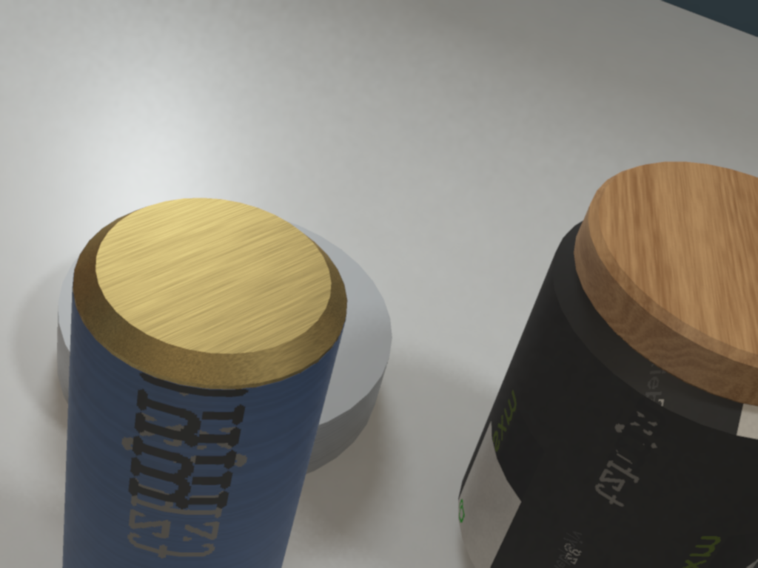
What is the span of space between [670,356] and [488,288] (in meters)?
0.19

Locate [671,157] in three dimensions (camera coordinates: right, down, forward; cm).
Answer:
(14.6, -6.3, 54.6)

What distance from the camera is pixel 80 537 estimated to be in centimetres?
23.9

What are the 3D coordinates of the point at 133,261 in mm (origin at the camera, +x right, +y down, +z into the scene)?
(-47, -4, 208)

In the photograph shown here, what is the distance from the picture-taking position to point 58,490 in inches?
12.82

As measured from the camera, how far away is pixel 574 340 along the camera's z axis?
0.27 m

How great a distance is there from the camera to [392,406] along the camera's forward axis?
0.38 metres

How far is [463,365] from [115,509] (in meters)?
0.20

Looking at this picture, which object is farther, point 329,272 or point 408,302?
point 408,302

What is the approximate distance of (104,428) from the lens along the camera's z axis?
0.688 feet

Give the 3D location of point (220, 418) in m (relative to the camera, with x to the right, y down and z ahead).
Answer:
(-0.029, 0.025, 0.200)

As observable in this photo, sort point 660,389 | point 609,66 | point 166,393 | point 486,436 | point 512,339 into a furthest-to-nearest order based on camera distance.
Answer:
1. point 609,66
2. point 512,339
3. point 486,436
4. point 660,389
5. point 166,393

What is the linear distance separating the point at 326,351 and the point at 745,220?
134mm

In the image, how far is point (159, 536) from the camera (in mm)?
223

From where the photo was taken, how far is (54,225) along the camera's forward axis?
413 mm

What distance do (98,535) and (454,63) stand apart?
39.3 cm

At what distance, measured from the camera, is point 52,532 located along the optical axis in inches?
12.39

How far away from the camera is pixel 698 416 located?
25.3 cm

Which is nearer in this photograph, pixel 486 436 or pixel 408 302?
pixel 486 436

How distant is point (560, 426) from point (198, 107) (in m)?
0.27

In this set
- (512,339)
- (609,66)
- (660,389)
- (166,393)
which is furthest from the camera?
(609,66)
